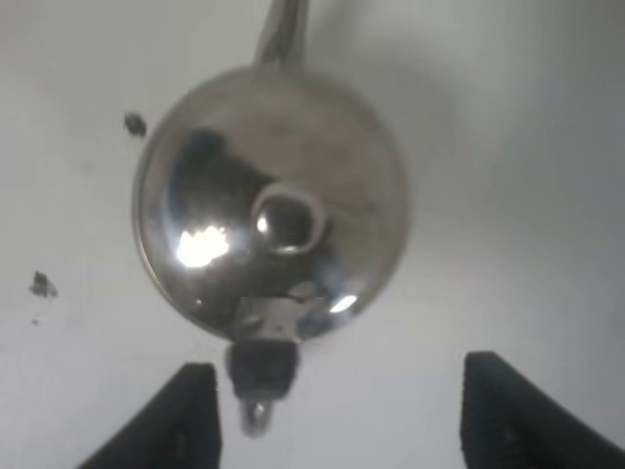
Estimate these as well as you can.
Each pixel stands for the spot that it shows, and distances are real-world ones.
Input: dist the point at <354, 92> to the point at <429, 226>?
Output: around 69 millimetres
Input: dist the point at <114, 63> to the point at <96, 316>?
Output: around 101 millimetres
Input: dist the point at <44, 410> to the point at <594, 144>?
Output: around 267 millimetres
